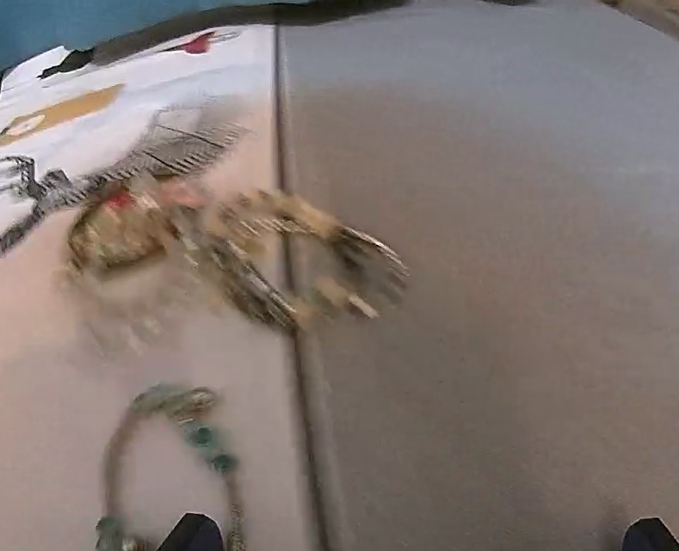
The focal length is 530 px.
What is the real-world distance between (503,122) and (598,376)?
6.43 inches

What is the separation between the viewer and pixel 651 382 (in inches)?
5.14

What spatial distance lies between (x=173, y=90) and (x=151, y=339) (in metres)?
0.246

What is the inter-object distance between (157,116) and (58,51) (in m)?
0.315

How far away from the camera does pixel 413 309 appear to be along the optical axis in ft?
0.533

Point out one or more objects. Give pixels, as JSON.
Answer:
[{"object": "chain bracelet", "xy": [161, 468]}]

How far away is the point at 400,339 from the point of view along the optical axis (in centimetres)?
15.4

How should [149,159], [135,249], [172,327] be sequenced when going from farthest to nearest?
1. [149,159]
2. [135,249]
3. [172,327]

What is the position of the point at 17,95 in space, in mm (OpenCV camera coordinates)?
(-333, -197, 452)

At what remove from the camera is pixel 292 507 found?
0.388 ft

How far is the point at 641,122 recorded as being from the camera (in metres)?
0.256

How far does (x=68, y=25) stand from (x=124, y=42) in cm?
7.4

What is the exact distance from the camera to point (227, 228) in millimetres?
207

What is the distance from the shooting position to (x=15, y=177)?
0.961ft

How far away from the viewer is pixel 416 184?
217 millimetres

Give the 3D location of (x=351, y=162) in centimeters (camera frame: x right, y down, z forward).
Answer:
(0.4, -5.1, 23.6)

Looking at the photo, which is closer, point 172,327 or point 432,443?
point 432,443

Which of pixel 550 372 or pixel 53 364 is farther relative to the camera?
pixel 53 364
